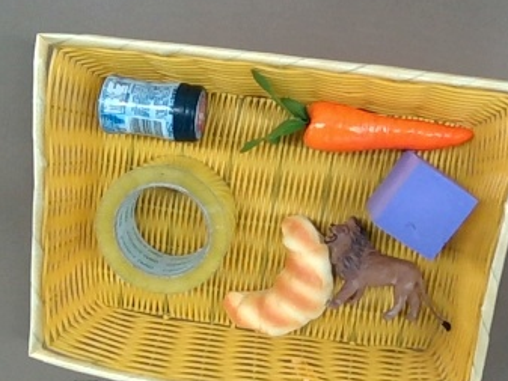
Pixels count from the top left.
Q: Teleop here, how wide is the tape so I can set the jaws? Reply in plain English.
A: Looks like 11.5 cm.
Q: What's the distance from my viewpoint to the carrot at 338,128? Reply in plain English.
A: About 48.0 cm from the camera.
